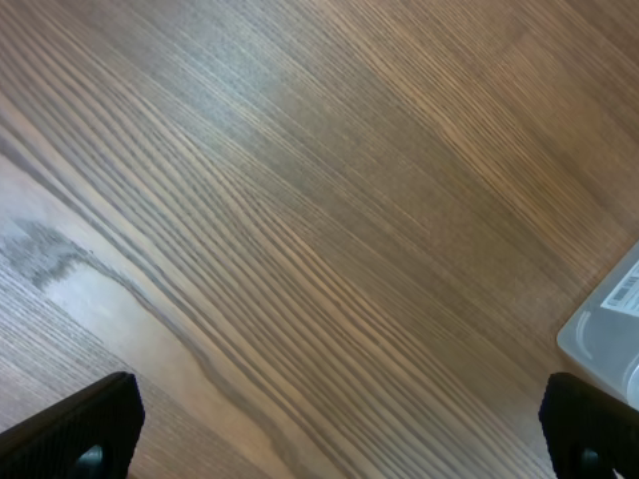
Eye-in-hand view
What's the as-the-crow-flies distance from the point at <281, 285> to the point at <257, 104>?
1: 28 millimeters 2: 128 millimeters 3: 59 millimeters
2
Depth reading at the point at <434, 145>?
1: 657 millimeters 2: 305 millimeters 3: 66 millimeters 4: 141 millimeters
2
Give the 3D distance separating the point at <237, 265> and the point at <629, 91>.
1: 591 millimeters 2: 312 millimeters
2
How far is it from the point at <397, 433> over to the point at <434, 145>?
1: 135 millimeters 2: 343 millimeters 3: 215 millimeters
3
